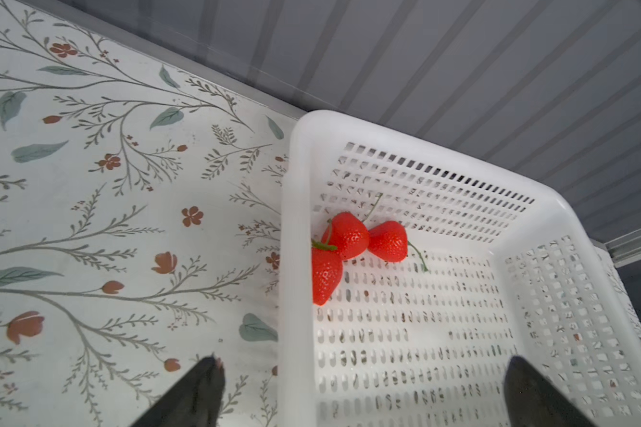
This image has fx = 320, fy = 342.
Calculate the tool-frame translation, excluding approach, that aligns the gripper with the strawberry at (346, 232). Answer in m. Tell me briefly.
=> You'd move 0.011 meters left and 0.069 meters down.
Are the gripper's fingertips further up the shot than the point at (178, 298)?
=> No.
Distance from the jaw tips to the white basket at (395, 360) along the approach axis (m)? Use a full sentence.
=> Along the gripper's pointing direction, the white basket at (395, 360) lies ahead of the fingertips by 0.129 meters.
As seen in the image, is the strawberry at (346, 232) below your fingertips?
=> No.
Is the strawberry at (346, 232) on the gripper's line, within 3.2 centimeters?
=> No
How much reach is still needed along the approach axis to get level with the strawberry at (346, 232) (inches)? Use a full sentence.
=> The forward offset of the strawberry at (346, 232) from the gripper's fingertips along the gripper's axis is 6.7 inches.
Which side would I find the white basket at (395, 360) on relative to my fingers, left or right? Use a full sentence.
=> The white basket at (395, 360) is positioned to the gripper's right.
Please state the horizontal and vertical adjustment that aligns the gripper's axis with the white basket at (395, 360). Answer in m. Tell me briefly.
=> Go 0.031 meters right and 0.168 meters down.
